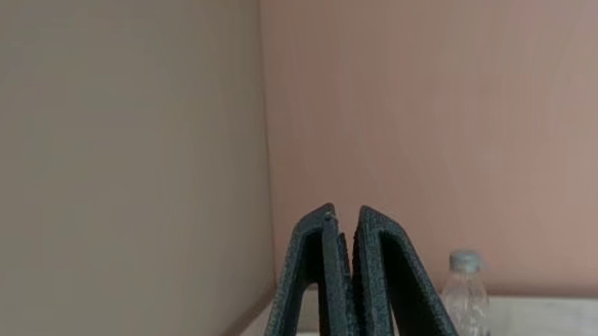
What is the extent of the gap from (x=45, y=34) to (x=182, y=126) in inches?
7.85

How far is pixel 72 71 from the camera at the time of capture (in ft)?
1.54

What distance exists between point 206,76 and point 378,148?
25.1 centimetres

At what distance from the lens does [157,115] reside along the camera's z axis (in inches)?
22.89

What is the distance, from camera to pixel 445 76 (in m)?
0.80

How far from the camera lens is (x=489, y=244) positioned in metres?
0.82

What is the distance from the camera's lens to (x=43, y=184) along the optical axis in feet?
1.42

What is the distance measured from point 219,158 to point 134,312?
22.1cm

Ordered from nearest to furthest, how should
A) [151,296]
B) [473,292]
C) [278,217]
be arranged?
[151,296]
[473,292]
[278,217]

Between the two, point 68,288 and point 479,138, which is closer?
point 68,288

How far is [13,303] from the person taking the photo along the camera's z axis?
1.314 ft

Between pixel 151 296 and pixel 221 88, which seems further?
pixel 221 88

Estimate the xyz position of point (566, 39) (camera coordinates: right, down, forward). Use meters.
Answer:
(0.296, -0.139, 0.760)

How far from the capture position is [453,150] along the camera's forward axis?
0.81 metres

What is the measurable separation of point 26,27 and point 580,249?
0.65 meters

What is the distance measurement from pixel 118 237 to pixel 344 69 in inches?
15.74

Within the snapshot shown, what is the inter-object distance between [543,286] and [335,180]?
287mm

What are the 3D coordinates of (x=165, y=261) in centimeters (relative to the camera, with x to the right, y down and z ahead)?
(-12.0, 8.5, 59.3)

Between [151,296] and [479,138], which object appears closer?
[151,296]

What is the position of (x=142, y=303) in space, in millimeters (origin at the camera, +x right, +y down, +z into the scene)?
(-132, 115, 552)

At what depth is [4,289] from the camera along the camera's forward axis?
39.3cm

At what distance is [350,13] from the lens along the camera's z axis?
2.659 feet

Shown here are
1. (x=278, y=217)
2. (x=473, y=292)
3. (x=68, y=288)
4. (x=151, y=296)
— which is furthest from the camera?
(x=278, y=217)
